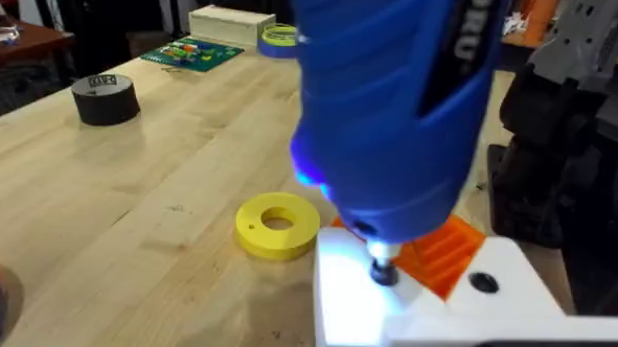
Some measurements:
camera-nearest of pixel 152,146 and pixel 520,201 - pixel 520,201
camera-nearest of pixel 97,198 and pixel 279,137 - pixel 97,198
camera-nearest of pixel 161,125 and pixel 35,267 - pixel 35,267
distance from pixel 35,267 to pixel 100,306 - 8.7 cm
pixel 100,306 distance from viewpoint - 31.7 cm
